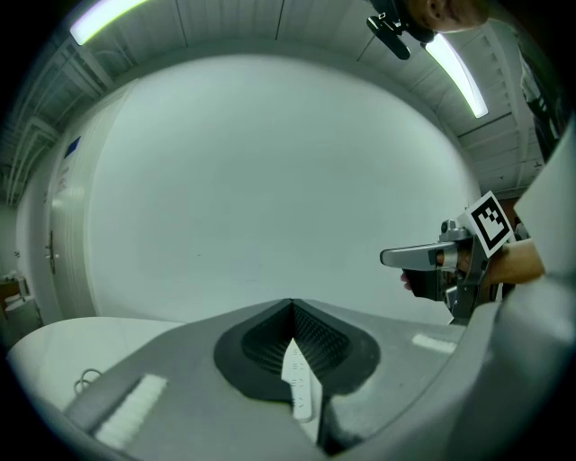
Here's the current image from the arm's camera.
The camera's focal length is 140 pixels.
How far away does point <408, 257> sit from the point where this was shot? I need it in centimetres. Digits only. 13.9
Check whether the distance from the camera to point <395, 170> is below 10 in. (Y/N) N
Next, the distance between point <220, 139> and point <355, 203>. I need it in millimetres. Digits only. 543
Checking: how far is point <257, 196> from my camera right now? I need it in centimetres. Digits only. 41.7
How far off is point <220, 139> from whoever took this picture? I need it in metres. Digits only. 0.396
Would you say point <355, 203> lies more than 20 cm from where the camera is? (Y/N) Y
